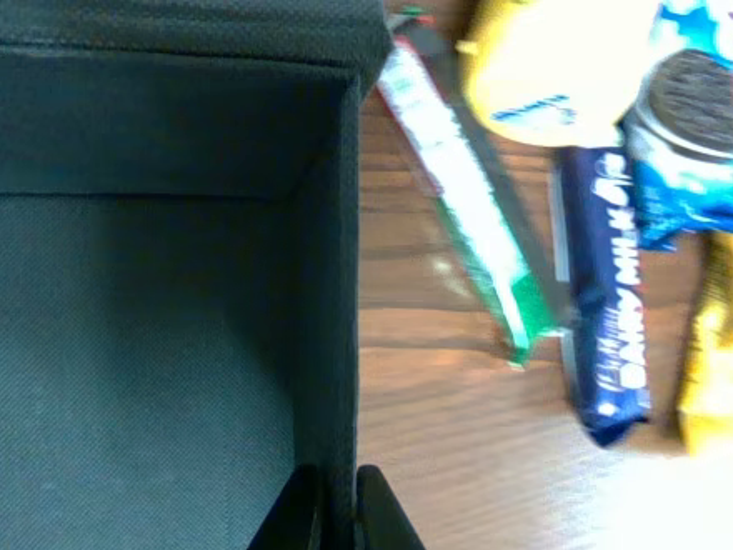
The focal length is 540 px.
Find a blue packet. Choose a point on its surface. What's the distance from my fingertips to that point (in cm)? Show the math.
Where the fingertips would meet: pixel (327, 492), depth ≈ 9.5 cm
Blue packet: pixel (598, 252), depth ≈ 21.6 cm
Forward = object depth − fingertip depth = 21.6 − 9.5 = 12.1 cm
Right of the fingertips ≈ 10.8 cm
Down from the fingertips ≈ -5.3 cm
Total distance = √(forward² + right² + down²) = √(12.1² + 10.8² + (-5.3)²) = 17.1 cm
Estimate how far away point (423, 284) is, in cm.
20.7
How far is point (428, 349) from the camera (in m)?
0.21
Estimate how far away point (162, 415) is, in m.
0.17
